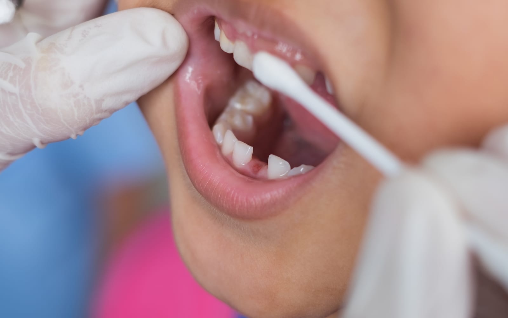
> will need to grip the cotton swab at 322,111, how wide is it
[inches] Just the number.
0.2
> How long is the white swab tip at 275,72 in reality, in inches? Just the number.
0.6
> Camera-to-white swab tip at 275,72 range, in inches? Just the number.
7.1
